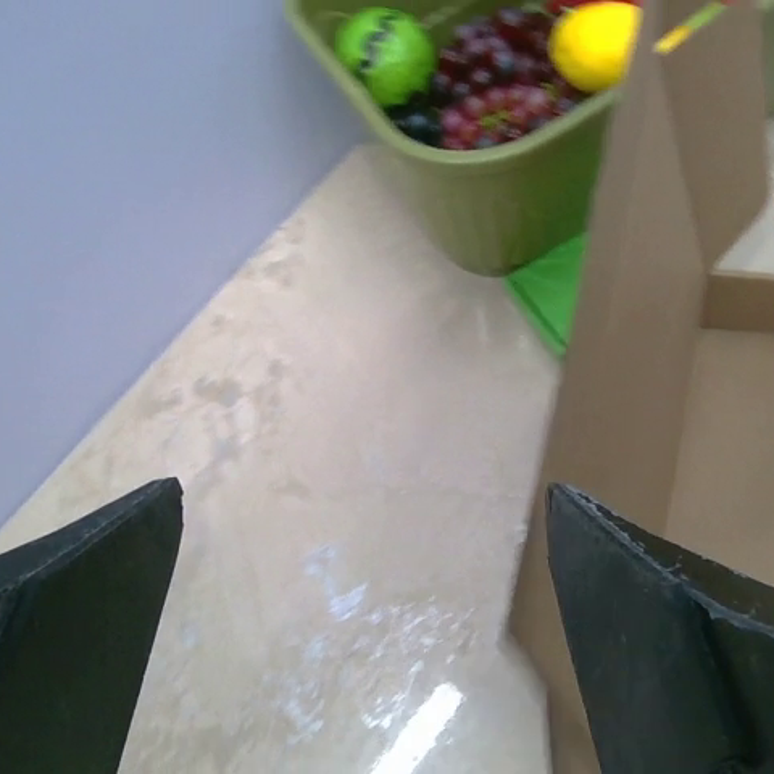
In the frame, which way do you look from the small green box at <502, 205> to find the cardboard at <728, 411>: down or up? down
As seen in the frame, on which horizontal side of the cardboard at <728, 411> are the fingertips? left
Left or right: which way does the small green box at <502, 205> travel to reach the cardboard at <728, 411> in this shot? right
